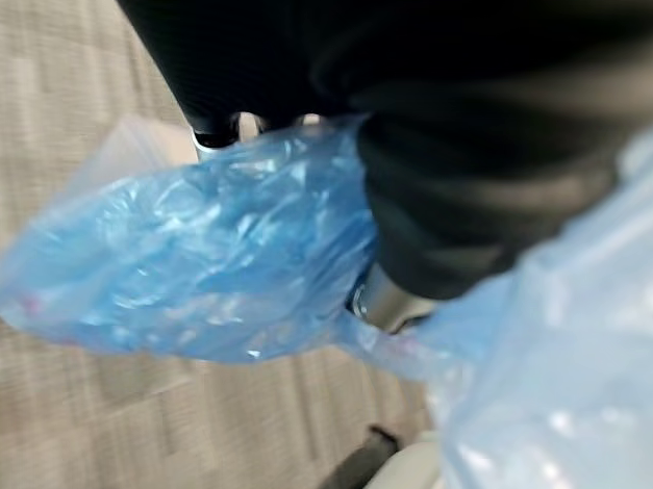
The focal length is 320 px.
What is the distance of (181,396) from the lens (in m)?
0.551

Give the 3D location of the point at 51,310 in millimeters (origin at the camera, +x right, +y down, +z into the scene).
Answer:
(-73, 18, 88)

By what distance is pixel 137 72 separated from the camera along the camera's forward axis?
58.5 centimetres

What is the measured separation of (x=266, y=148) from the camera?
0.322 ft

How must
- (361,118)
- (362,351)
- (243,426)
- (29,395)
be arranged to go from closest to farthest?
(361,118), (362,351), (29,395), (243,426)

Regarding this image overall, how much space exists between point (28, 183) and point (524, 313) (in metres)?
0.605

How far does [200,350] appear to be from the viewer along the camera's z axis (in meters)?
0.116

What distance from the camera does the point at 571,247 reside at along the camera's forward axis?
15.0 cm

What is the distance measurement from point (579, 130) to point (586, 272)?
0.138m

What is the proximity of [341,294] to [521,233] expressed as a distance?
0.205 ft

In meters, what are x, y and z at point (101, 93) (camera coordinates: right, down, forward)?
(-0.356, -0.239, 0.542)

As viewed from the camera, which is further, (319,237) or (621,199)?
(621,199)

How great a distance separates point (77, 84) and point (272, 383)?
61.6 centimetres

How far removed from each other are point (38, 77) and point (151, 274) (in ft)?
1.924

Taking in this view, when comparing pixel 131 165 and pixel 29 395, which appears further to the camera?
pixel 29 395

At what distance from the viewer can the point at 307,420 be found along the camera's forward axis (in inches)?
28.25

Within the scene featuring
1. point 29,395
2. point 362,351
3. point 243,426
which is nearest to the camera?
point 362,351

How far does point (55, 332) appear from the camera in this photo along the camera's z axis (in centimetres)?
9.4

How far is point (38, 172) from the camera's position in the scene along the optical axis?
47.4cm

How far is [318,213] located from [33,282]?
74 mm

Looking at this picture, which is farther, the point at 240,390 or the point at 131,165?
the point at 240,390

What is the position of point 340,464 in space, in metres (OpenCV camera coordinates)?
(0.032, 0.530, 0.759)

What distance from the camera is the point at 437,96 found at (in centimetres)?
4.9
